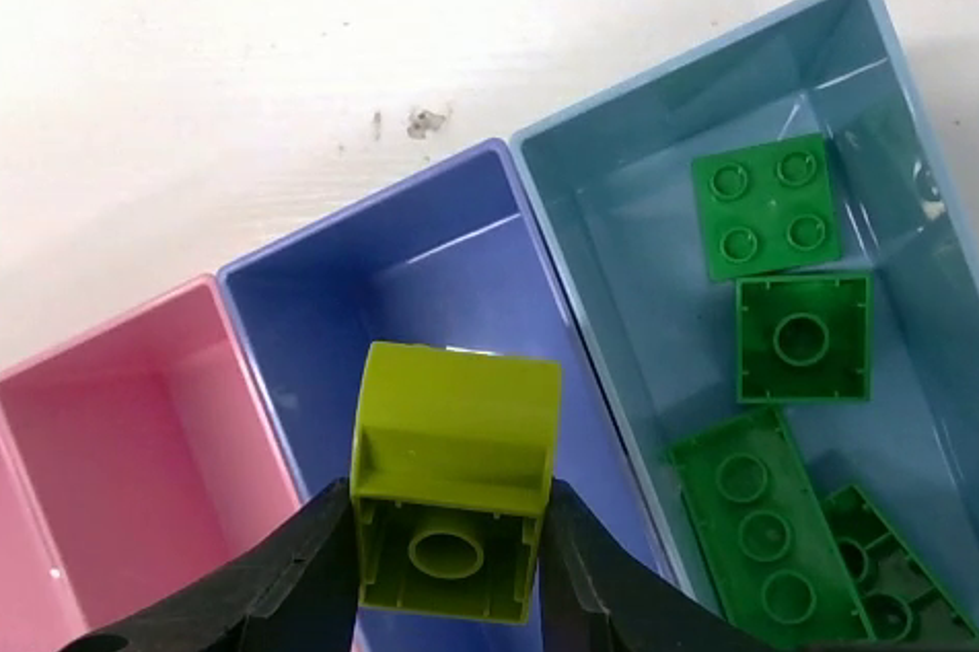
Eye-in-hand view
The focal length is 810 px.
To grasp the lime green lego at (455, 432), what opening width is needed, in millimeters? 31 millimeters
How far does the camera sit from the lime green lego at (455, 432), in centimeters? 12.3 centimeters
